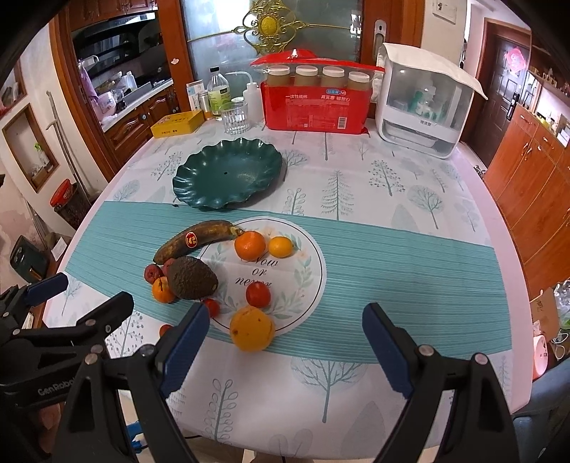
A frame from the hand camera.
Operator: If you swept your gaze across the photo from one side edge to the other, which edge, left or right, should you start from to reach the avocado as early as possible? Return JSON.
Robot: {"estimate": "left"}
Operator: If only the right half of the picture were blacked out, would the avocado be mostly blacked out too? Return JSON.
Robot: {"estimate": "no"}
